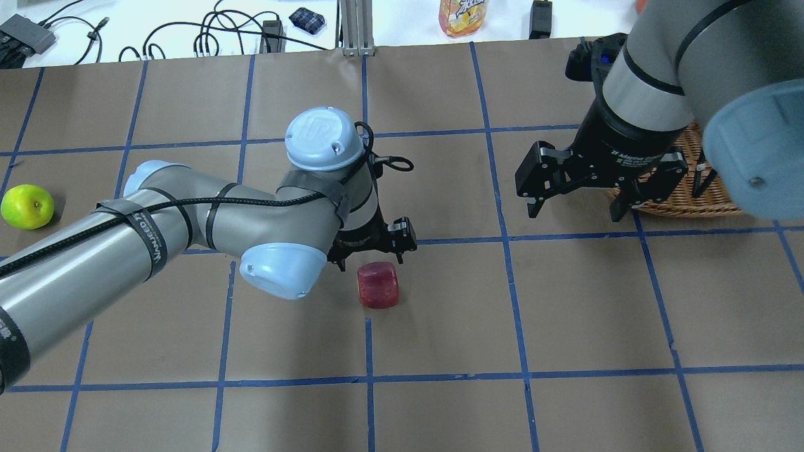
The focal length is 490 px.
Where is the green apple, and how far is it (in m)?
(27, 207), 0.874 m
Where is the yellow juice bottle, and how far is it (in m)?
(457, 17), 1.139 m
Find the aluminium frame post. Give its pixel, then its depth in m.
(355, 15), 0.972 m
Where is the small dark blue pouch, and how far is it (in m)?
(311, 22), 1.202 m
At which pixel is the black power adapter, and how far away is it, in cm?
(540, 12), 117.4 cm
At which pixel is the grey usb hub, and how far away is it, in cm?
(32, 34), 122.6 cm
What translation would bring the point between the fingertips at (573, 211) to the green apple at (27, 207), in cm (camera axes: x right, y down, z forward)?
-83.2, -3.3, 31.6
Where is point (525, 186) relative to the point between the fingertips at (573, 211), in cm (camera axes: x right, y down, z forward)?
-7.3, -2.1, -5.3
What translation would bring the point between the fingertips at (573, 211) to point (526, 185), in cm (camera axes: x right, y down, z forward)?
-7.3, -2.2, -5.5
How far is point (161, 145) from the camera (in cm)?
99.6
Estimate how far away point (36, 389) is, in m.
0.805
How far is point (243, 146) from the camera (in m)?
0.987
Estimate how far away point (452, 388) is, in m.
0.772
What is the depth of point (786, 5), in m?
0.259
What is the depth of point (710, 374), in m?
0.764
